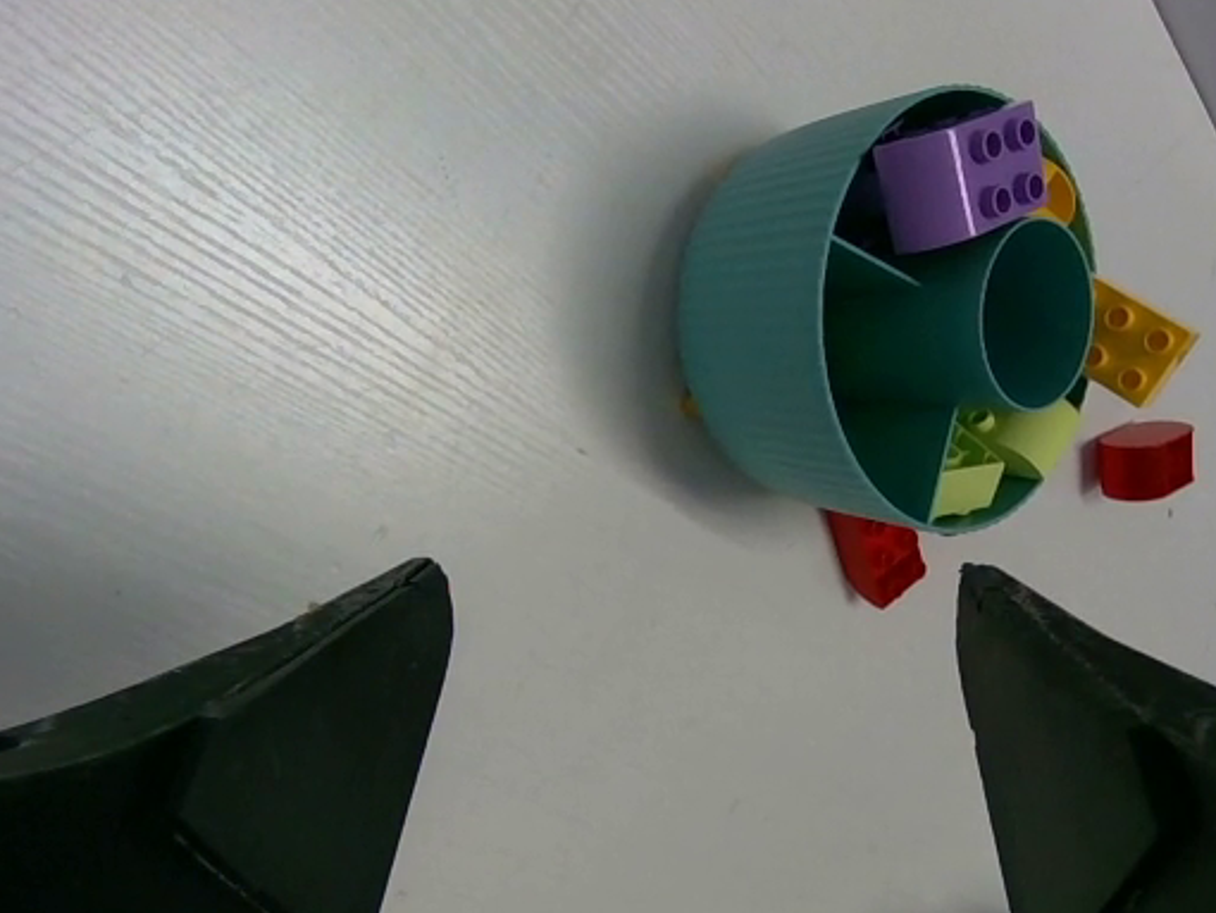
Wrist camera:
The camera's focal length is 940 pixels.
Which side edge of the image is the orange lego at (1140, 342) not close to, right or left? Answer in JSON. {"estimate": "left"}
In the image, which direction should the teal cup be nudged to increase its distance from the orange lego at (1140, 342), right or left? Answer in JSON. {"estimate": "left"}
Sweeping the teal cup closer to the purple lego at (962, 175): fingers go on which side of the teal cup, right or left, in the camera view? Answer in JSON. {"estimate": "left"}
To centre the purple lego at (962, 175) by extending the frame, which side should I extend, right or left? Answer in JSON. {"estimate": "right"}
